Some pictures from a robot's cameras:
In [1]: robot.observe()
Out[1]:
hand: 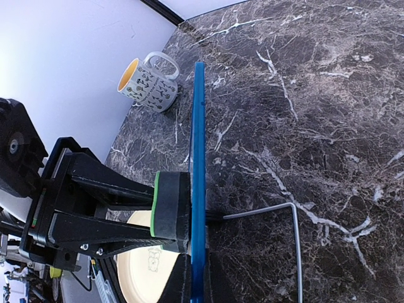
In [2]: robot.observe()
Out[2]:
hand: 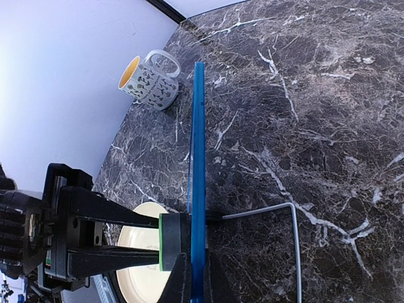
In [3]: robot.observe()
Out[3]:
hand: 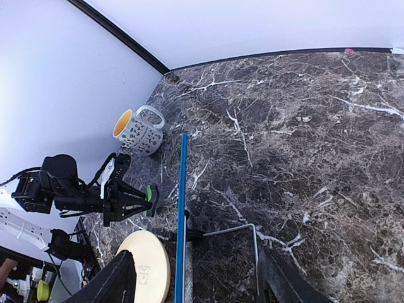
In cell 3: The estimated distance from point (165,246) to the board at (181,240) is 0.269 m.
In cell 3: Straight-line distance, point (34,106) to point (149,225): 0.596 m.
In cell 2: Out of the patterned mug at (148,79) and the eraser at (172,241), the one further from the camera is the patterned mug.
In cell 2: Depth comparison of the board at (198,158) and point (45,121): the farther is point (45,121).
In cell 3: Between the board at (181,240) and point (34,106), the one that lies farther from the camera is point (34,106).
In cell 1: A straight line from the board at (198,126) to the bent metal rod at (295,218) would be 0.166 m long.
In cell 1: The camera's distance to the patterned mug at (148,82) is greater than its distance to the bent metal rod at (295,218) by 0.229 m.
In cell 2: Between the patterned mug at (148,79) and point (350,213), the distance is 0.422 m.
